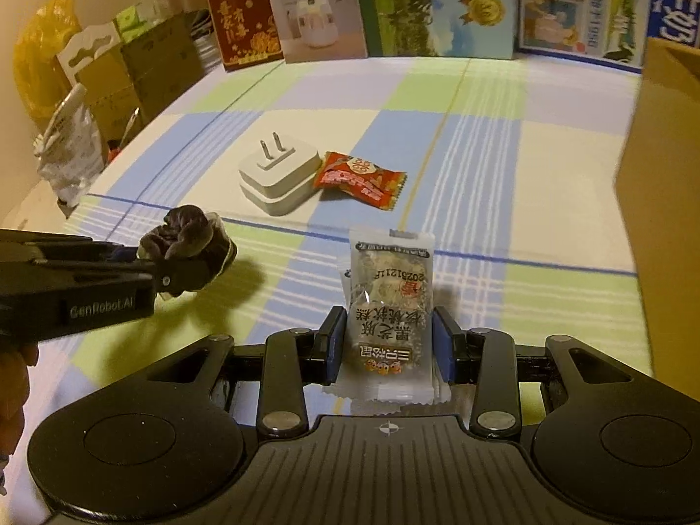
- Which way should the wrist camera pan, left or right, to push the brown cardboard box at 698,187 out of the image soonest?
- left
- Once the photo is flipped top to bottom, which side of the frame holds the brown cardboard box at 698,187, left or right?
- right
